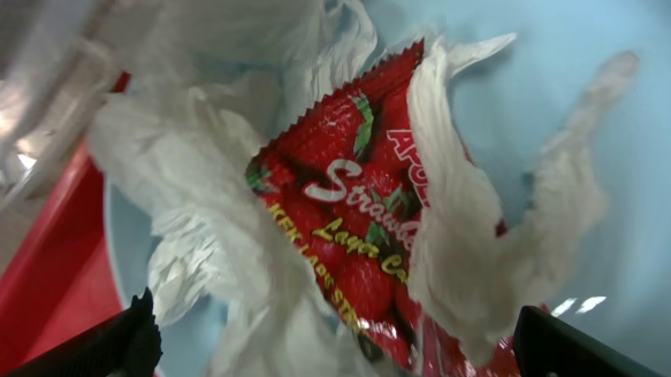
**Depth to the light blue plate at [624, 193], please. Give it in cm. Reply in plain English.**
From the viewpoint of this photo, the light blue plate at [624, 193] is 10.9 cm away.

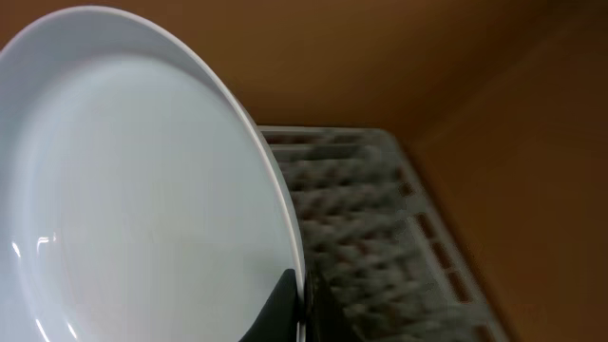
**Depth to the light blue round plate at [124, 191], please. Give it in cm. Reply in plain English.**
From the viewpoint of this photo, the light blue round plate at [124, 191] is 13.6 cm away.

